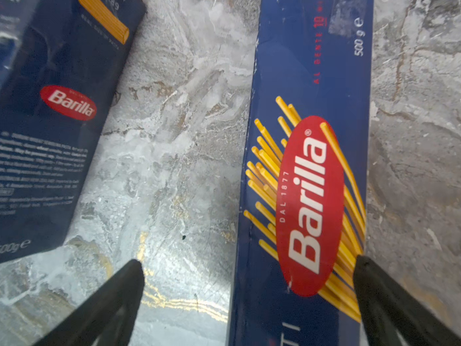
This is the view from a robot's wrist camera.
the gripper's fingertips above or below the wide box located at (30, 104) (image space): below
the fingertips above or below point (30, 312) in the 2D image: above
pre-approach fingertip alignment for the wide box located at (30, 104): 0.117 m to the left, 0.051 m up
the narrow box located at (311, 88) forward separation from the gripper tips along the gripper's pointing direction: 0.061 m
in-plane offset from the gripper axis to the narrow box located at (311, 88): 0.038 m to the right, 0.058 m up
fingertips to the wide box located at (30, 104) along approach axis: 0.059 m
